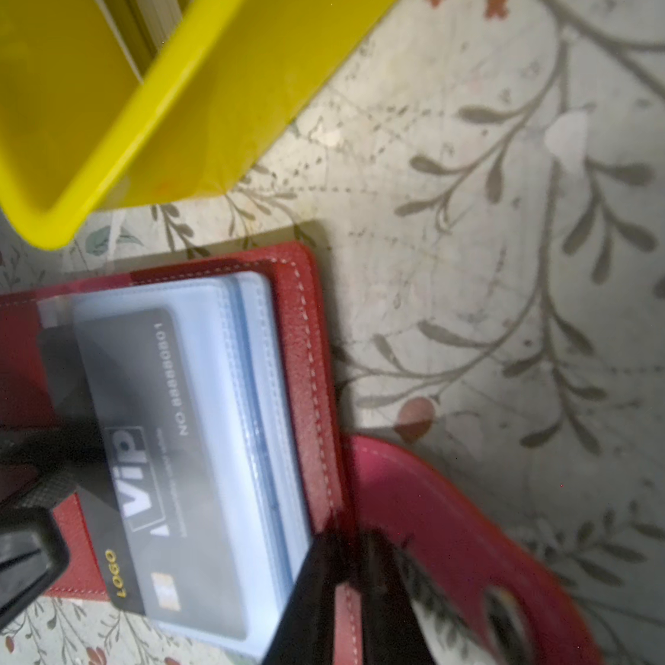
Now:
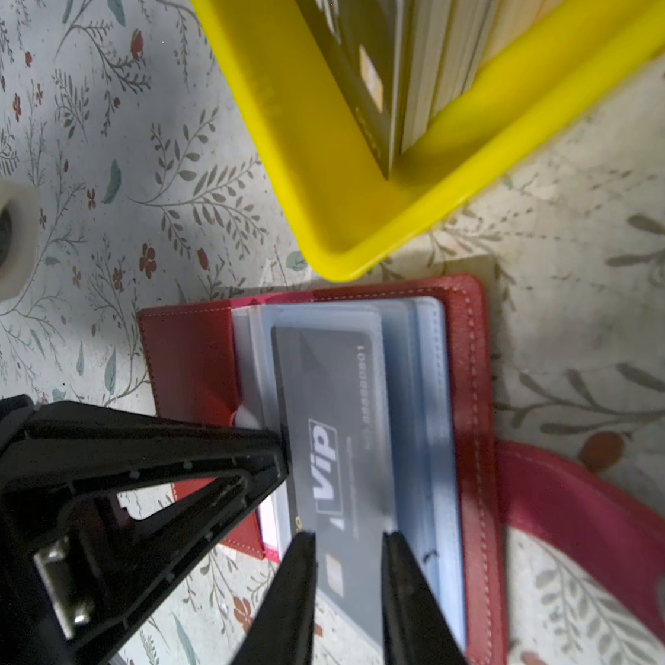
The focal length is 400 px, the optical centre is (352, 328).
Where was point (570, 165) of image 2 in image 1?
[350, 104]
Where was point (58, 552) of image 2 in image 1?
out of view
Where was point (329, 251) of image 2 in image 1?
[36, 207]
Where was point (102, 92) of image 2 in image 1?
out of view
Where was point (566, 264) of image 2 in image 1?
[359, 217]
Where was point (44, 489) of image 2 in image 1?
out of view
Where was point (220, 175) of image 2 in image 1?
out of view
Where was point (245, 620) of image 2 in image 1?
out of view
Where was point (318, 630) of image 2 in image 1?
out of view
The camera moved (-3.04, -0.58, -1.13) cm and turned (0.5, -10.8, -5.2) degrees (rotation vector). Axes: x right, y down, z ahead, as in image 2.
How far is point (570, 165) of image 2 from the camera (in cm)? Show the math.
In image 1: (350, 104)
Lens distortion: small, but non-square pixels can throw off triangulation
Depth ≈ 8.8 cm
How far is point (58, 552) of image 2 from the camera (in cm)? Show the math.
In image 1: out of view, so can't triangulate
Depth ≈ 10.3 cm
